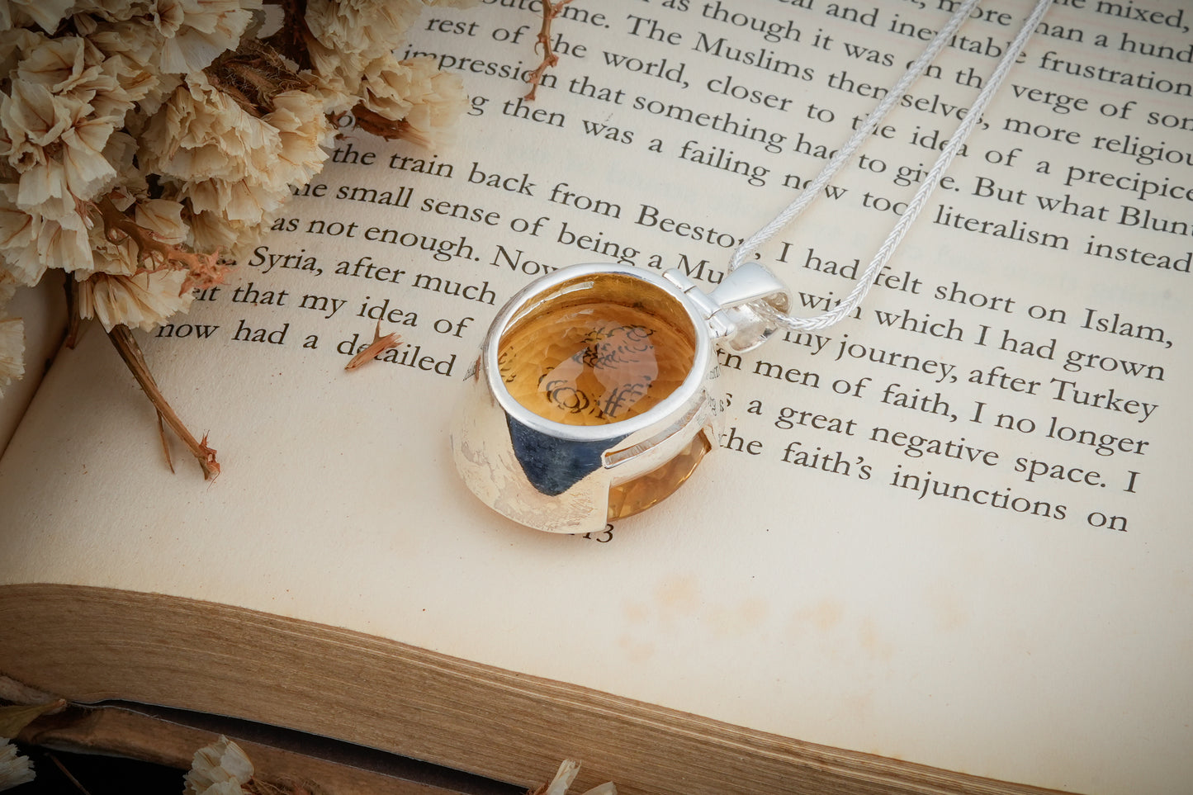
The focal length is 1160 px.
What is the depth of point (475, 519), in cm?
12.2
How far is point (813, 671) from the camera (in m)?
0.117
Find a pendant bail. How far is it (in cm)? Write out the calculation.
Location: (739, 305)
Edge pixels: (664, 277), (785, 313)
Size in pixels = sqrt((785 - 664)^2 + (313 - 277)^2) = 126 px
Actual size: about 1.3 cm
Distance from the camera = focal length * actual size / size in pixels = 1160 * 1.3 / 126 = 12.0 cm
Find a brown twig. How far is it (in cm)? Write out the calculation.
Location: (160, 400)
Edge pixels: (112, 328), (215, 476)
Size in pixels = sqrt((215 - 112)^2 + (476 - 328)^2) = 180 px
Actual size: about 1.9 cm
Distance from the camera = focal length * actual size / size in pixels = 1160 * 1.9 / 180 = 12.2 cm
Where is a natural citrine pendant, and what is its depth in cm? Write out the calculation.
Location: (603, 390)
Edge pixels: (471, 489), (763, 269)
Size in pixels = sqrt((763 - 471)^2 + (489 - 269)^2) = 366 px
Actual size: about 3.7 cm
Distance from the camera = focal length * actual size / size in pixels = 1160 * 3.7 / 366 = 11.7 cm
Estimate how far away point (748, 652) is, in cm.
11.7
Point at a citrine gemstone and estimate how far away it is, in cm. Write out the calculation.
Location: (605, 366)
Edge pixels: (552, 288), (681, 484)
Size in pixels = sqrt((681 - 552)^2 + (484 - 288)^2) = 235 px
Actual size: about 2.4 cm
Distance from the camera = focal length * actual size / size in pixels = 1160 * 2.4 / 235 = 11.8 cm
